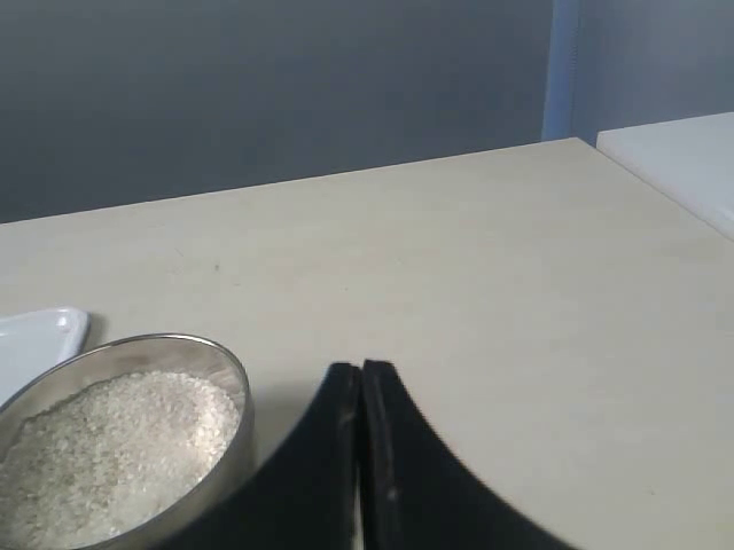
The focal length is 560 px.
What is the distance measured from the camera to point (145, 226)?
0.607m

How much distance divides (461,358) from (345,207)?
25.6 cm

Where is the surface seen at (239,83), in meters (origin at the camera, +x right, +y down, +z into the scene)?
(-0.175, -0.233, 0.784)

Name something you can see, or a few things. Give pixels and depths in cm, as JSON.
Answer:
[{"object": "tray", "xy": [40, 332], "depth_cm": 45.6}, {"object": "wide steel bowl", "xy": [229, 379], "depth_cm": 30.8}]

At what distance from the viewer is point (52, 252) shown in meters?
0.578

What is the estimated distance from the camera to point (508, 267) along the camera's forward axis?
46.9 centimetres

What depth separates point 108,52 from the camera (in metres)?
0.721

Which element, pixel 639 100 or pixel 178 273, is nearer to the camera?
pixel 178 273

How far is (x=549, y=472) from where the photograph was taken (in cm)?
30.4

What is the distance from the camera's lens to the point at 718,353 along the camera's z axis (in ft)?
1.195

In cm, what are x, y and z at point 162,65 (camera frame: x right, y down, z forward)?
(-26.6, -24.4, 74.6)

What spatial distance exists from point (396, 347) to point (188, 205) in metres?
0.349

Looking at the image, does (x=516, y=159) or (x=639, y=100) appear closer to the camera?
(x=516, y=159)

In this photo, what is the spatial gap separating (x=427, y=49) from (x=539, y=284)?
0.522m

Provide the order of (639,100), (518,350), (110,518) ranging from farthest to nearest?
(639,100) → (518,350) → (110,518)

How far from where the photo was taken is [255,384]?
385 mm

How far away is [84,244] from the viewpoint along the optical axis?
1.921 feet

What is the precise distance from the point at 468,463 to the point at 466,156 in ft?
1.427
